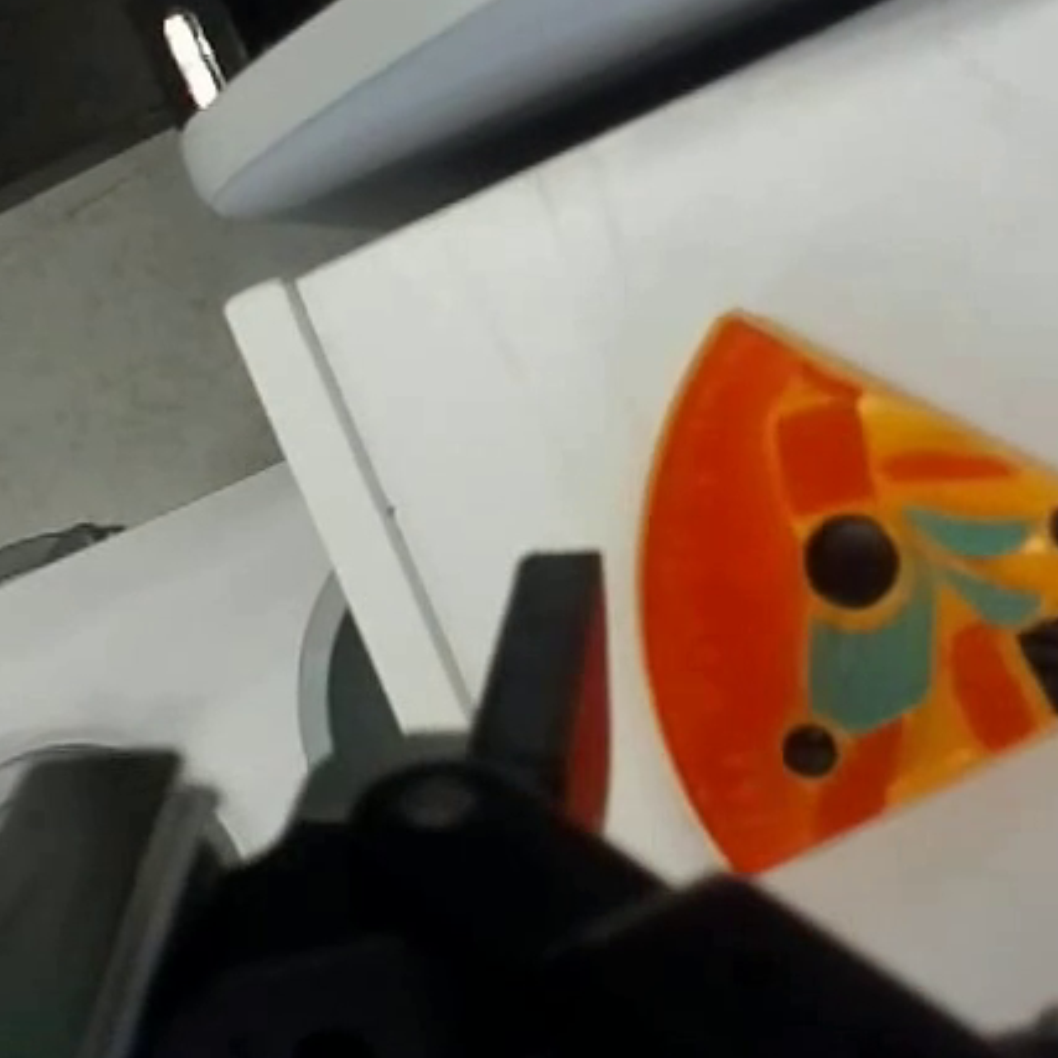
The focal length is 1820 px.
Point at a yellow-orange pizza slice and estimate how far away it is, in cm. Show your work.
Pixel: (910, 593)
Edges: (794, 853), (1002, 447)
Size in the image = √((1002 - 794)² + (853 - 447)²) = 456 px
Real size ≈ 5.5 cm
Distance from the camera = focal length · real size / size in the image = 1820 · 5.5 / 456 = 22.0 cm
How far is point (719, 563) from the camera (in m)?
0.220
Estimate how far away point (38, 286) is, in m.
1.160
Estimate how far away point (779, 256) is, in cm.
21.9
